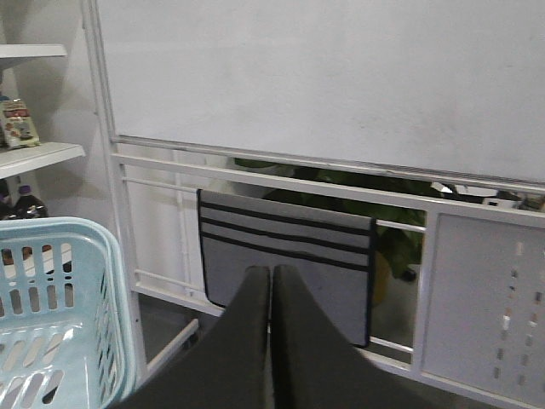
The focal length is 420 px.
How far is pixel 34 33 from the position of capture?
4.903 ft

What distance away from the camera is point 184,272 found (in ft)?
4.006

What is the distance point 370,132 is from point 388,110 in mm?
49

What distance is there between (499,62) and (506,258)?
1.026 ft

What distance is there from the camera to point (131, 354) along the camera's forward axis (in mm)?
330

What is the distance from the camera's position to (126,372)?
1.047ft

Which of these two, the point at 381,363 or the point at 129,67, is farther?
the point at 129,67

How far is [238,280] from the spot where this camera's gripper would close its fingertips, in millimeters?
863

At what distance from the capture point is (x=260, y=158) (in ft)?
2.758

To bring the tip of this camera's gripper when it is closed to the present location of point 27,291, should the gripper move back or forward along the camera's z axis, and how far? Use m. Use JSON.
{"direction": "forward", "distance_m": 0.293}

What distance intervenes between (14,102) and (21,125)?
0.079 meters

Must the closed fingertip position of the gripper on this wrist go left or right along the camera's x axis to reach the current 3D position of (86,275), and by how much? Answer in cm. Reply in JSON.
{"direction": "left", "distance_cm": 18.2}

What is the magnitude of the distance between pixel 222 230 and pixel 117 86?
1.325ft

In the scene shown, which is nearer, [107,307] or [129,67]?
[107,307]

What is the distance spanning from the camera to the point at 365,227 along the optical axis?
0.775 m

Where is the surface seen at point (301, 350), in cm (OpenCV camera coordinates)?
(0.5, 2.8, 7.5)

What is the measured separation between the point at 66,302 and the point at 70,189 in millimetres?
1380

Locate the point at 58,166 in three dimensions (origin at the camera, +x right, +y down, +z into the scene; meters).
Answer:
(-0.829, -0.101, 1.661)

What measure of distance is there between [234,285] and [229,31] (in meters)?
0.552

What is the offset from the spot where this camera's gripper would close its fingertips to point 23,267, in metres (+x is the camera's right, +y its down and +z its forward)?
(-0.229, 0.039, 0.274)

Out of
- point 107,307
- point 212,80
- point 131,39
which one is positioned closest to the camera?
point 107,307

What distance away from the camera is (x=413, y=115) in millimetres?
689

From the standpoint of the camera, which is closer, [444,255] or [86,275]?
[86,275]

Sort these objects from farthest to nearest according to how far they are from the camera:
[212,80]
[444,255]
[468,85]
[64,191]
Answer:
[64,191], [212,80], [444,255], [468,85]

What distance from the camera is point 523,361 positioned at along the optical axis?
736mm

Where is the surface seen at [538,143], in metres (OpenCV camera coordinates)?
(0.395, -0.072, 0.624)

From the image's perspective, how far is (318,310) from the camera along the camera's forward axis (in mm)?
91
